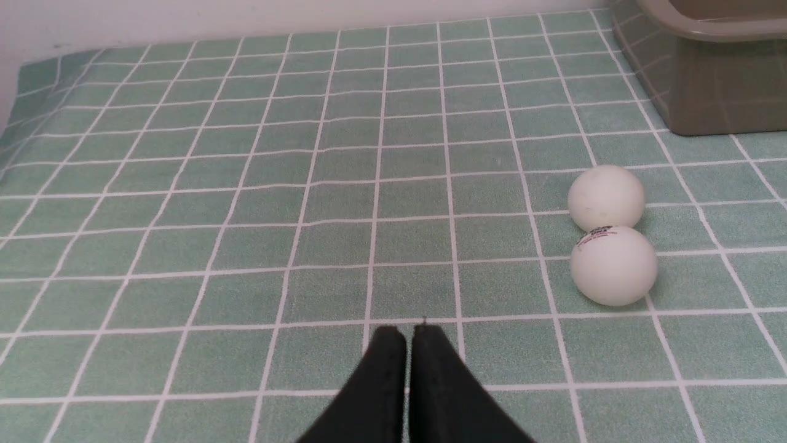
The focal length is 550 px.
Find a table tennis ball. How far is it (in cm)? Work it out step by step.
Pixel: (613, 254)
Endpoints: (613, 226), (613, 306)
Apparent size = 306 - 226 = 80 px
Actual size ~ 3.8 cm
Distance = focal length * actual size / apparent size = 550 * 3.8 / 80 = 26.1 cm
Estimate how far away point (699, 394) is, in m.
0.25
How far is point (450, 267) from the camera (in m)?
0.31
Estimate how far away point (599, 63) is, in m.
0.47
